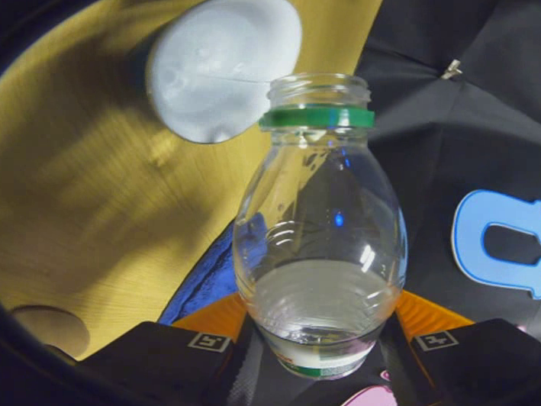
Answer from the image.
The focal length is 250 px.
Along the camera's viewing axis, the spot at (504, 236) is 324 millimeters out.
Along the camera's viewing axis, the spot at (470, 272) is 349 millimeters out.
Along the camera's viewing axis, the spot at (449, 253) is 387 millimeters out.
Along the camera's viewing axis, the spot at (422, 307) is 86 millimeters out.
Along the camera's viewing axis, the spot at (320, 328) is 80 millimeters out.
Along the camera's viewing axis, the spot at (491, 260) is 330 millimeters out.
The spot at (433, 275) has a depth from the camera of 391 millimeters.
